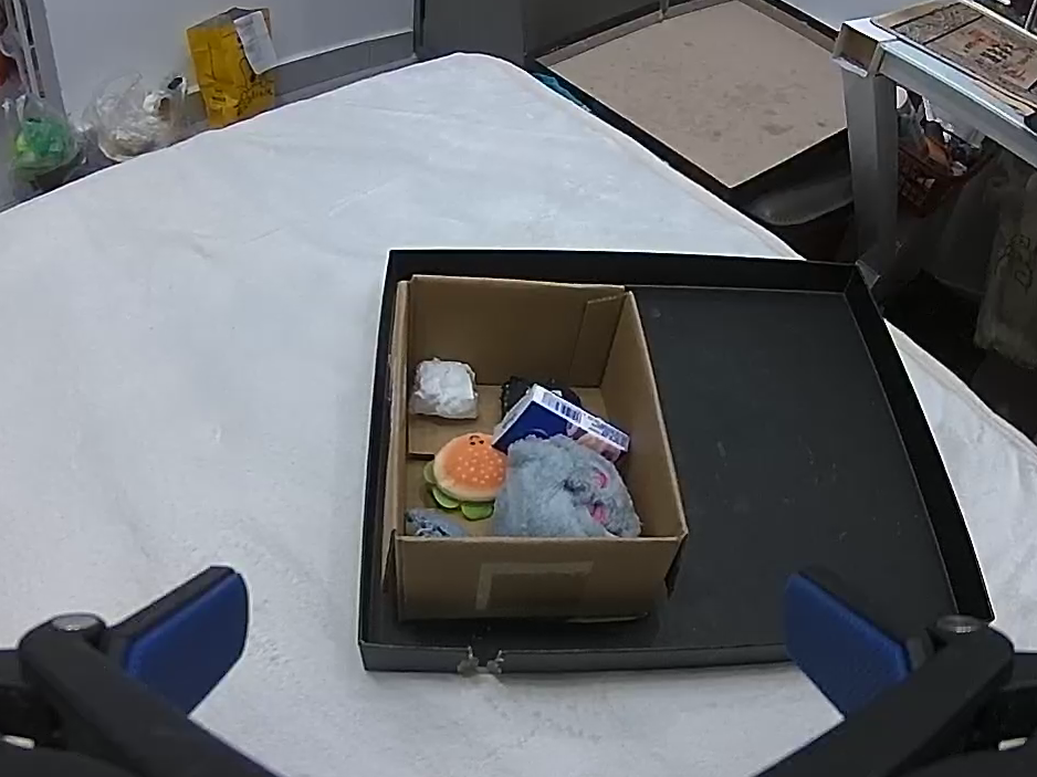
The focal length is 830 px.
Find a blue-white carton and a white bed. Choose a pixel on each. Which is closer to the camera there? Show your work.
Blue-white carton: pixel (563, 423), depth ≈ 49.7 cm
White bed: pixel (110, 349), depth ≈ 61.0 cm
Comparison: 49.7 < 61.0
Closer: blue-white carton
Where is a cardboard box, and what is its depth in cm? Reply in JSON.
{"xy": [530, 581], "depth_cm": 42.8}
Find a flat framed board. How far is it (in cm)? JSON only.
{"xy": [706, 84], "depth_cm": 97.6}
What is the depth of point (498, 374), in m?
0.583
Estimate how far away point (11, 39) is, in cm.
170.2
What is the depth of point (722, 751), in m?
0.429
